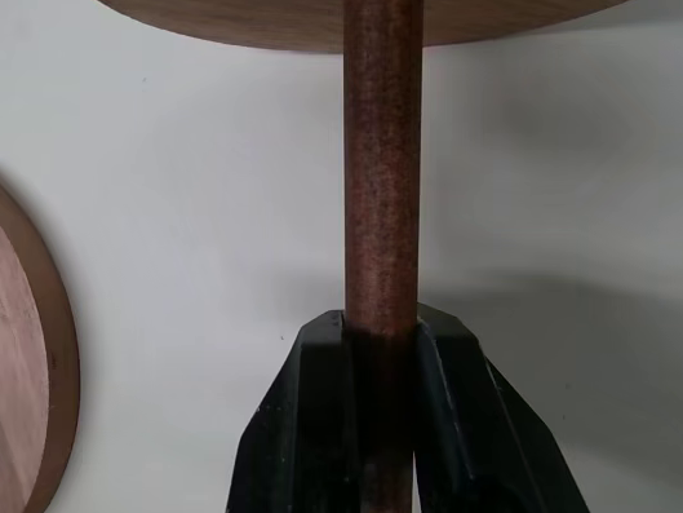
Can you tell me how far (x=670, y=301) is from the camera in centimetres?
11.2

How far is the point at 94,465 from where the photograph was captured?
0.16 metres

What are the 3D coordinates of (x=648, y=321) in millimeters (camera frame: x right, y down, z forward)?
(67, 14, 113)

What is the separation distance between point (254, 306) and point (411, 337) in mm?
69

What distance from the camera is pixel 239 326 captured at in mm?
141

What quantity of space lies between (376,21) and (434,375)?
0.05 metres

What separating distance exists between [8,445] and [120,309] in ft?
0.20

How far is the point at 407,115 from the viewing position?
2.93 inches

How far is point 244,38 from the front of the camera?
11.3 cm

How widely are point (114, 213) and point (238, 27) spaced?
7.1 centimetres

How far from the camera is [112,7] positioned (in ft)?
0.32

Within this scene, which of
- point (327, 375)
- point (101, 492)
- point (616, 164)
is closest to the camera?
point (327, 375)

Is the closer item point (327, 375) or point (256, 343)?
point (327, 375)

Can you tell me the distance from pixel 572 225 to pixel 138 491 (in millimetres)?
144

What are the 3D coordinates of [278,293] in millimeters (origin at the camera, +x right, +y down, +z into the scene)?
(-17, 10, 137)

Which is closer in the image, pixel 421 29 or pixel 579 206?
pixel 421 29

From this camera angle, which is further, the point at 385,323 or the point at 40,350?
the point at 40,350

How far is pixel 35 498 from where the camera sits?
0.529 feet

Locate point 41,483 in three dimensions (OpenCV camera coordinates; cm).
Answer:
(-9.9, 7.5, 16.0)

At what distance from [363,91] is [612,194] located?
68 millimetres

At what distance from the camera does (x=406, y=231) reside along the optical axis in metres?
0.08

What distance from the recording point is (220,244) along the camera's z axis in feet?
0.46

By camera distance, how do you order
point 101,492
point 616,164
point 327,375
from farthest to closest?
point 101,492, point 616,164, point 327,375
